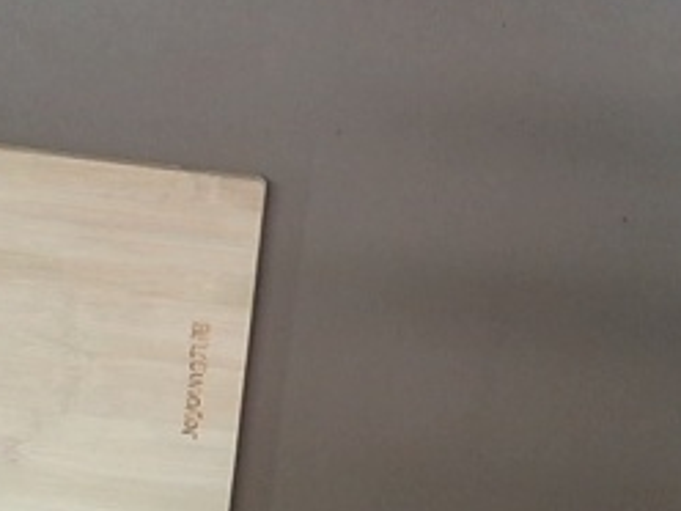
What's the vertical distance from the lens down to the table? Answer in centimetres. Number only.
58.1
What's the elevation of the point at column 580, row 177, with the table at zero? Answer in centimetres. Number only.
0.0
